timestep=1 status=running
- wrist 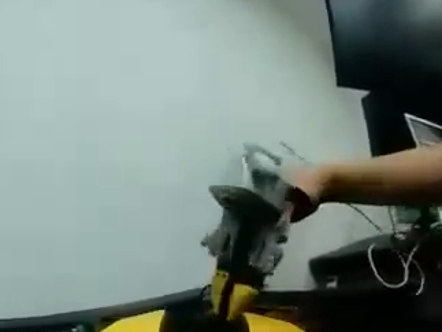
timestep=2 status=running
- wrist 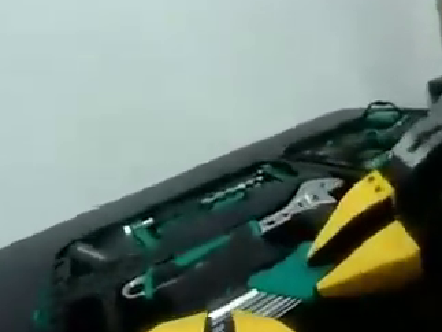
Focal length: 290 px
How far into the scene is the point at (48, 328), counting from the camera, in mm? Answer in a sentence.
In camera coordinates, the point at (48, 328) has a depth of 142 mm.
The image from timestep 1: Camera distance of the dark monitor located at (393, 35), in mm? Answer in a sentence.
The camera is separated from the dark monitor located at (393, 35) by 592 mm.
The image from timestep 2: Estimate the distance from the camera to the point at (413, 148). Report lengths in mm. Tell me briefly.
The point at (413, 148) is at a depth of 126 mm.
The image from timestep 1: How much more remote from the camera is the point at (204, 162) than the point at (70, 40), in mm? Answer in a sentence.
The extra depth of the point at (204, 162) over the point at (70, 40) is 260 mm.
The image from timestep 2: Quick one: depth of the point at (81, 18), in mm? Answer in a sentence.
In camera coordinates, the point at (81, 18) has a depth of 449 mm.
